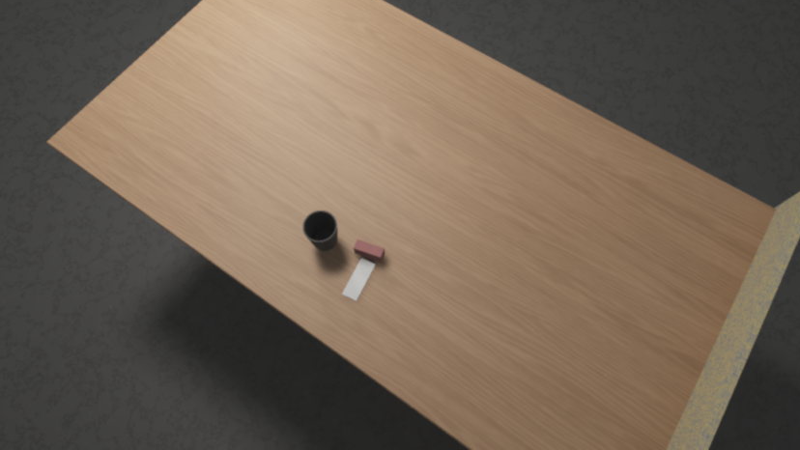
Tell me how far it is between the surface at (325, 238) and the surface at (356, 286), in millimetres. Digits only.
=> 134
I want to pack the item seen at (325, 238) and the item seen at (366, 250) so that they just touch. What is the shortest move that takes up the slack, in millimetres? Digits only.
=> 43
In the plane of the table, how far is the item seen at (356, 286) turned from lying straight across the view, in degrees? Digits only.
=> 64
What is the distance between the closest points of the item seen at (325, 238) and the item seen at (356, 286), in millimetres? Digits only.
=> 66
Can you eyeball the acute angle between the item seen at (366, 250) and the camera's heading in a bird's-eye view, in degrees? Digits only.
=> 68
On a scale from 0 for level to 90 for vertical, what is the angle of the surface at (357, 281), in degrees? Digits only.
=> 0
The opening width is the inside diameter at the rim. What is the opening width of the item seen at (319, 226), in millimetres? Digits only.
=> 66
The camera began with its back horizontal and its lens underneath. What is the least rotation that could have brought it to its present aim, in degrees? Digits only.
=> 22
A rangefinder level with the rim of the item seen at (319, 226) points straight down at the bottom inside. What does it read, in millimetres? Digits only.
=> 79
